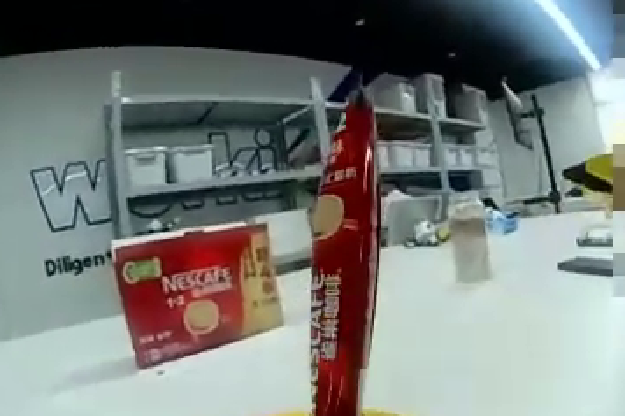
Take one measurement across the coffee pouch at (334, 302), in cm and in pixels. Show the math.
Real span ≈ 1.8 cm
Opposite edges: (311, 302), (375, 304)
Apparent span = sqrt((375 - 311)^2 + (304 - 302)^2) = 64 px
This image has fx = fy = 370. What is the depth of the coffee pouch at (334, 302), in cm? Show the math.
Depth = focal length * real span / apparent span = 370 * 1.8 / 64 = 10.4 cm
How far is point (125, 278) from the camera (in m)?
0.428
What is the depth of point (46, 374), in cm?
42.3
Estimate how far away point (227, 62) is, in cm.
284.0
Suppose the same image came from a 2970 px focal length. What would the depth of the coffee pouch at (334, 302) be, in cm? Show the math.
Depth = focal length * real span / apparent span = 2970 * 1.8 / 64 = 83.5 cm
